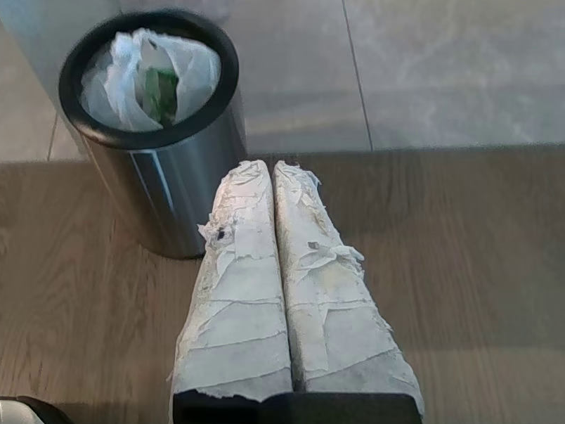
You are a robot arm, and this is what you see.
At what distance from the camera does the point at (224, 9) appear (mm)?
997
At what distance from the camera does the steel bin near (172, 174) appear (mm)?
526
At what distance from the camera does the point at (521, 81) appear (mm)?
989
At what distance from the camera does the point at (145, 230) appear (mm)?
675
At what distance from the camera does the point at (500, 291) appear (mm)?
779
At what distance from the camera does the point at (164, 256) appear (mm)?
748
